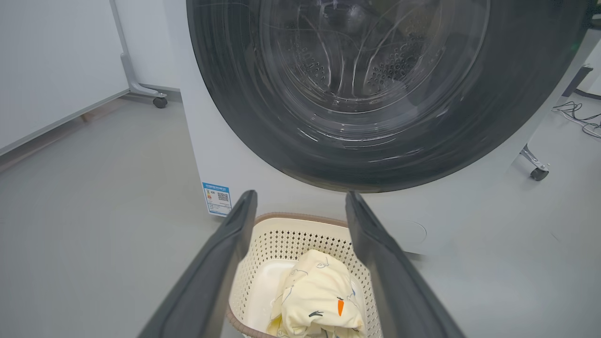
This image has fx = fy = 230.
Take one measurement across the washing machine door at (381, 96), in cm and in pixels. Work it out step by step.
True span: about 43.9 cm
Endpoints: (211, 96), (547, 96)
Span in the image = 547 - 211 = 336 px
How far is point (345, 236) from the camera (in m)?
0.458
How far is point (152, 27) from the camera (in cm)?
94.9
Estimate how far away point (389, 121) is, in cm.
37.4
